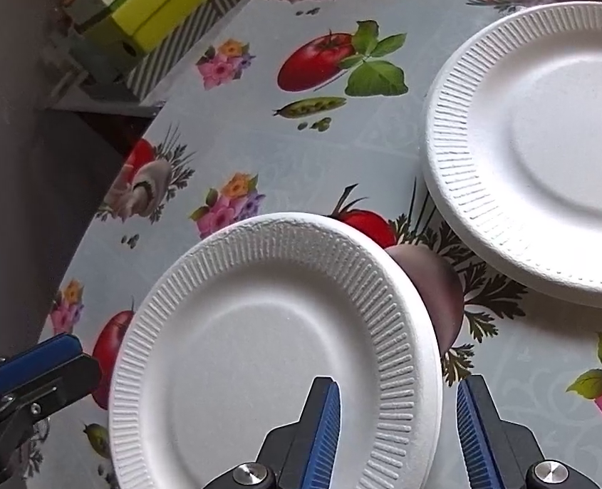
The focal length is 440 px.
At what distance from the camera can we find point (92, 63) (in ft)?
1.875

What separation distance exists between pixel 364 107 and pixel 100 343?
0.782 ft

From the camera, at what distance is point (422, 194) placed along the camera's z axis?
202 millimetres

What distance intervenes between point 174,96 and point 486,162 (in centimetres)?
29.2

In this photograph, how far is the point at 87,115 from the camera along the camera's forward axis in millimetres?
1002

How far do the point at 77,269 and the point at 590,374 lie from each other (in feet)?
1.233

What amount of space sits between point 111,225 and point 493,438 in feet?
1.125

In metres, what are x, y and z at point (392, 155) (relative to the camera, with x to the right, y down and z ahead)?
(0.047, -0.047, 0.224)

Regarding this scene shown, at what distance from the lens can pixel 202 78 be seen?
37.5 cm

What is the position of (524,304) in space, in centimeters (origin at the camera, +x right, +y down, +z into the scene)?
(8.4, 2.3, 15.0)

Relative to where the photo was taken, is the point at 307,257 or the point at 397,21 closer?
the point at 307,257

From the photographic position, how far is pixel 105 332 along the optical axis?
0.289 metres

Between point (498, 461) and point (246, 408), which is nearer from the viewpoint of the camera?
point (498, 461)

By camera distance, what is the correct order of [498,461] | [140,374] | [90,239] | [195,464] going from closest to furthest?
[498,461]
[195,464]
[140,374]
[90,239]

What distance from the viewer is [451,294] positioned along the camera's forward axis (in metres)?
0.169

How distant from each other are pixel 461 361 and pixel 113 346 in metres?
0.227

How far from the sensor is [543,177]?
0.552ft

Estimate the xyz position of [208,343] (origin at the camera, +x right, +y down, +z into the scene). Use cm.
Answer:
(-4.7, 4.8, 21.2)

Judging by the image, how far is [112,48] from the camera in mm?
503

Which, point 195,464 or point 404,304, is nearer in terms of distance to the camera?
point 404,304

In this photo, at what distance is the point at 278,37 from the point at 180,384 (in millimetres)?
304

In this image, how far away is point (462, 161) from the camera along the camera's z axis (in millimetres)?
184

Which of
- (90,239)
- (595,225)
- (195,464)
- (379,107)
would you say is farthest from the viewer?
(90,239)
